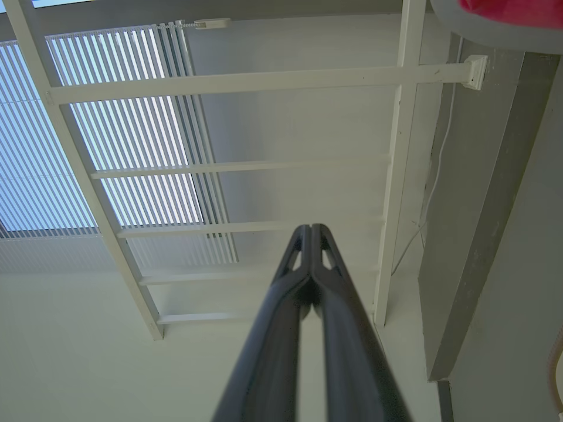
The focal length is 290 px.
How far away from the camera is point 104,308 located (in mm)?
1238

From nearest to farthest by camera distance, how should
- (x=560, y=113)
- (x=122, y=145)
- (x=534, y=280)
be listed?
(x=560, y=113) → (x=534, y=280) → (x=122, y=145)

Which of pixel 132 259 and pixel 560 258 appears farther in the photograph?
pixel 132 259

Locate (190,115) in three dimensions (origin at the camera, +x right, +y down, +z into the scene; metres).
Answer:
(-0.257, -0.271, 0.832)

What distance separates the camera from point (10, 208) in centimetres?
120.7

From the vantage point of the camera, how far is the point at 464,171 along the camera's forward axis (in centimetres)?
69.7

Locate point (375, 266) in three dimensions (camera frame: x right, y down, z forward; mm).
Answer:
(312, 184, 926)

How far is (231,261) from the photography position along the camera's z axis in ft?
3.771

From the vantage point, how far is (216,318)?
1.126m

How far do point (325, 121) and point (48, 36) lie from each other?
787mm

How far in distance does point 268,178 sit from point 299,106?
274 millimetres

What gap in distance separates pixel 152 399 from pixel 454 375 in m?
1.090

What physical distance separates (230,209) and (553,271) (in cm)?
95.6

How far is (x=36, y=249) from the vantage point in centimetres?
130.2

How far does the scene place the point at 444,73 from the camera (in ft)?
2.029

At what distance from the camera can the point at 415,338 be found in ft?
3.379

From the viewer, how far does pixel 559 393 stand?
0.364 meters

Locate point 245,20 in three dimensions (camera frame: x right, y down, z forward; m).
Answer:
(-0.101, -0.537, 0.806)

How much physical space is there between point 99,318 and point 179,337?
36.2cm

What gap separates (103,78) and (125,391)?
109.0 cm

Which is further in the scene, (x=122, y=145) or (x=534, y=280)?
(x=122, y=145)

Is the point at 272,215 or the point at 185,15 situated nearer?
the point at 185,15

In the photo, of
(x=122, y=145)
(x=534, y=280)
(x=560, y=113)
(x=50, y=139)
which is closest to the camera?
(x=560, y=113)
